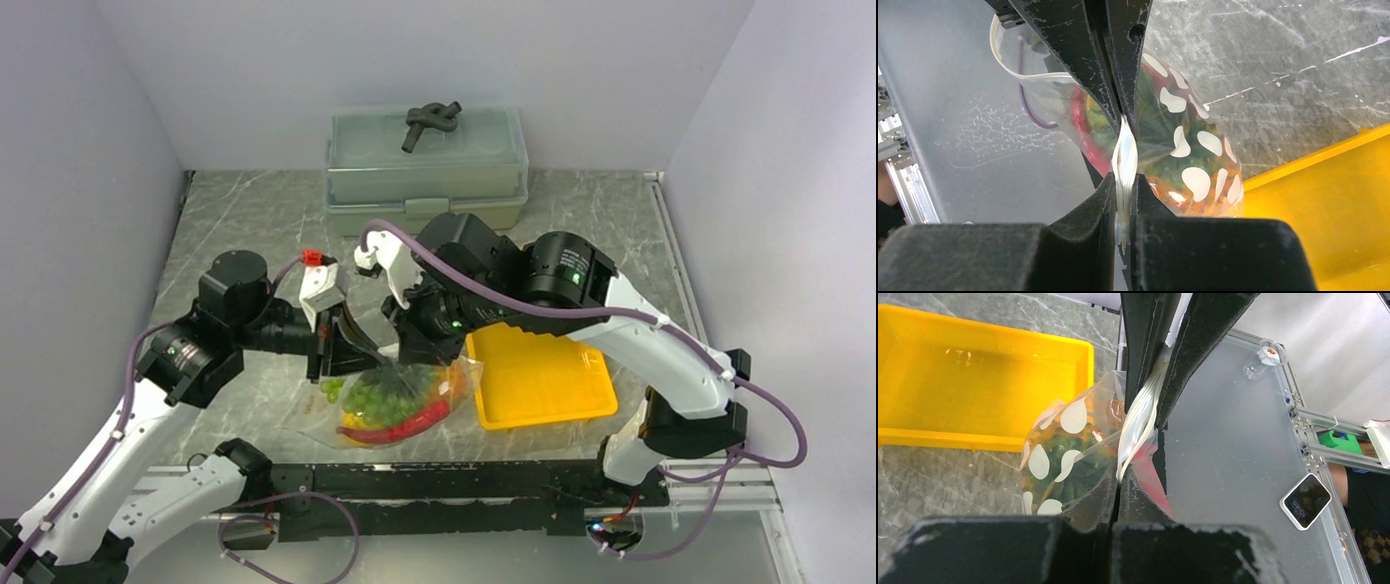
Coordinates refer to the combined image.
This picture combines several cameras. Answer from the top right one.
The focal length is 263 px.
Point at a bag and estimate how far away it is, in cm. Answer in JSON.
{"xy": [1181, 152], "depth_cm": 19.8}
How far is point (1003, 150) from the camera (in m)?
0.543
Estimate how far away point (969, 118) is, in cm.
55.0
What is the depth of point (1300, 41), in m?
0.428
